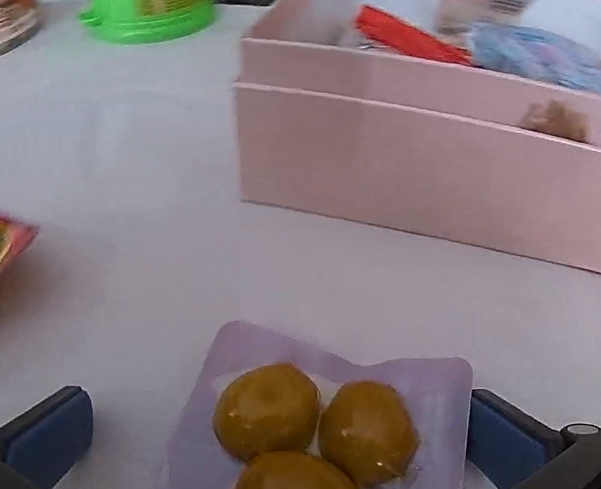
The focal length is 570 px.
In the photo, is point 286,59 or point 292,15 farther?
point 292,15

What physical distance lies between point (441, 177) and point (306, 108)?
52mm

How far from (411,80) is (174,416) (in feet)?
0.409

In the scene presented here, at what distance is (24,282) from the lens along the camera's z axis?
188 mm

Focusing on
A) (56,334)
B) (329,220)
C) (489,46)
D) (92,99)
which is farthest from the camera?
(92,99)

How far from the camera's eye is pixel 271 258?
0.200 m

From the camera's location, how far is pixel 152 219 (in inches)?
8.46

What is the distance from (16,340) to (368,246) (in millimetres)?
127

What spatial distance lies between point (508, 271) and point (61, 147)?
0.205 m

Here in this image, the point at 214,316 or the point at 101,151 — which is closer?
the point at 214,316

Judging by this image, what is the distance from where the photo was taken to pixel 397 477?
5.11 inches

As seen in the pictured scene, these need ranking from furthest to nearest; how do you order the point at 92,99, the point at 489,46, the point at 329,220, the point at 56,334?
the point at 92,99, the point at 489,46, the point at 329,220, the point at 56,334

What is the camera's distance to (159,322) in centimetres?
17.8

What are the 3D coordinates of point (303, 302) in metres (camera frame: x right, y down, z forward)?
(0.001, 0.019, 0.186)

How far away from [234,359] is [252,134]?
8.2 cm

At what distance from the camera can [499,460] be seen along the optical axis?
0.359 feet

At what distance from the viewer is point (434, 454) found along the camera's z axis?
135mm

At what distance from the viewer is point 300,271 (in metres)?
0.196

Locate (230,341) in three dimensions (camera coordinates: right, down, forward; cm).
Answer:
(-2.1, 3.0, 17.3)

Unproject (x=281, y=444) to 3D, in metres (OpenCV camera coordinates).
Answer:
(-0.004, 0.047, 0.130)

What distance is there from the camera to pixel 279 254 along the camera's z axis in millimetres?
202

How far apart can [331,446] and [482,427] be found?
0.036m
